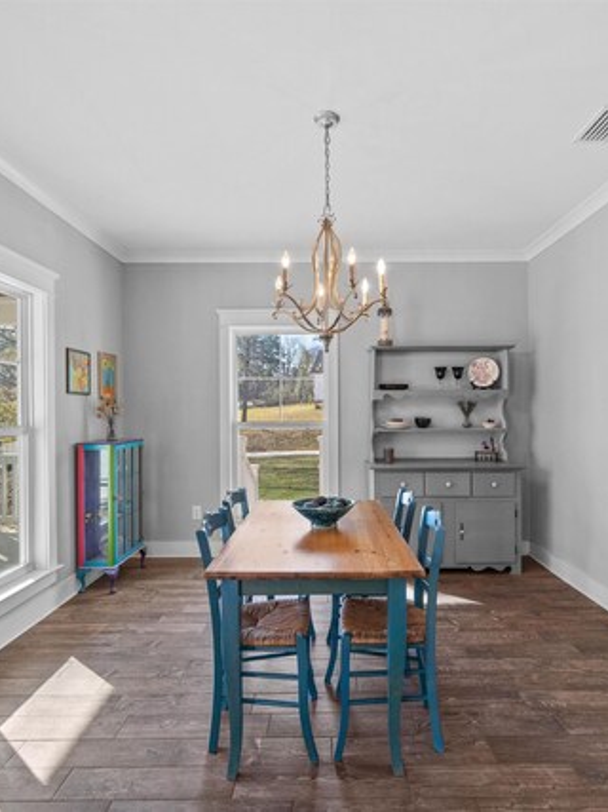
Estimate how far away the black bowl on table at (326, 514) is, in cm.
282.0
